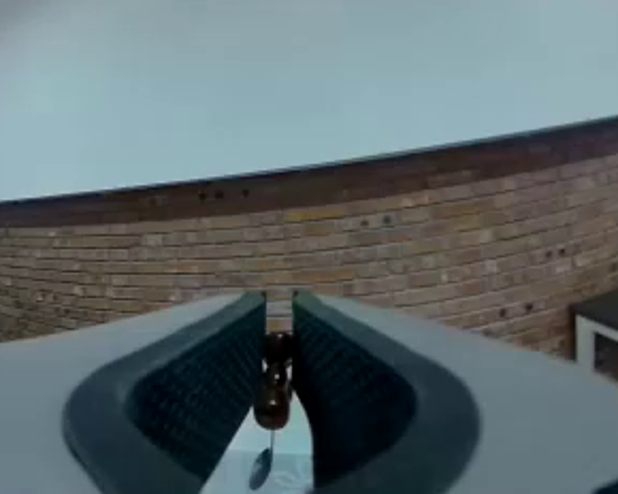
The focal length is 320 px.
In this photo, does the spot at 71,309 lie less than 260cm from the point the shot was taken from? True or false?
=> True.
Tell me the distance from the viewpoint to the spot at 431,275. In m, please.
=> 1.166m.
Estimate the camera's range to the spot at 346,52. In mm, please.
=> 997mm.
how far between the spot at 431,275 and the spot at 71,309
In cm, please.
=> 163.0cm.
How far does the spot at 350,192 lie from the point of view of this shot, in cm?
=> 118.2cm.
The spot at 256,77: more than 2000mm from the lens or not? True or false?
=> False.
